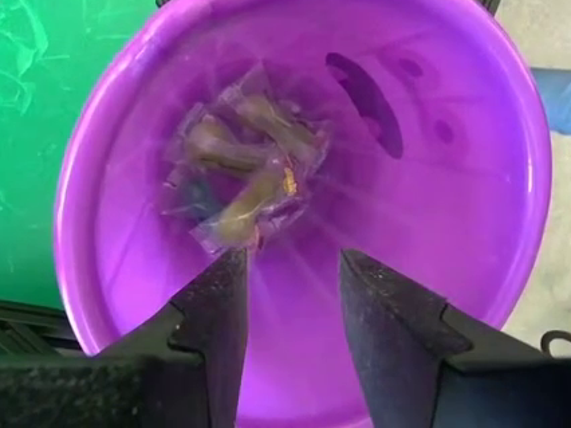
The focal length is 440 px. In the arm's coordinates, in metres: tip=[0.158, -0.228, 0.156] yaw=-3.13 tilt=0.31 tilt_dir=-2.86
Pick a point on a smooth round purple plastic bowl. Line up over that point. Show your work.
Smooth round purple plastic bowl: pixel (378, 47)
Where the gripper would land: (199, 161)
Error right in the picture ~ 0.058 m
Error up in the picture ~ 0.055 m
Picture right, in the arm's axes = (cos(yaw), sin(yaw)) = (cos(-3.13), sin(-3.13)) = (-1.000, -0.012)
Picture up, in the arm's axes = (-sin(yaw), cos(yaw)) = (0.012, -1.000)
Move = error right * picture right + error up * picture up = 0.058 * (-1.000, -0.012) + 0.055 * (0.012, -1.000) = (-0.057, -0.056) m
Target = tip + move = (0.158, -0.228) + (-0.057, -0.056) = (0.101, -0.284) m
Length of the move = sqrt((-0.057)**2 + (-0.056)**2) = 0.080 m
Lined up to begin with (within 0.02 m)? 0.080 >= 0.02, so no
